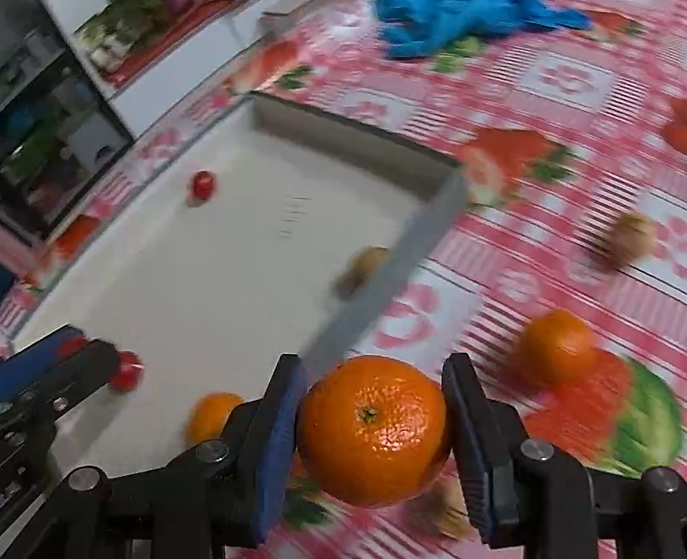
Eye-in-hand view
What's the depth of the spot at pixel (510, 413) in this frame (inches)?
roughly 3.6in

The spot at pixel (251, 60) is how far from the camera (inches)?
roughly 14.3in

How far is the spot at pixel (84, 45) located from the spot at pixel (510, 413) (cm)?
roughly 172.4cm

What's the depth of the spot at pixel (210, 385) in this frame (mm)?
roughly 241mm

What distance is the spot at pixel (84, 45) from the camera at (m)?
roughly 1.222m

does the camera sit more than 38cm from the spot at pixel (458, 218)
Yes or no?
no

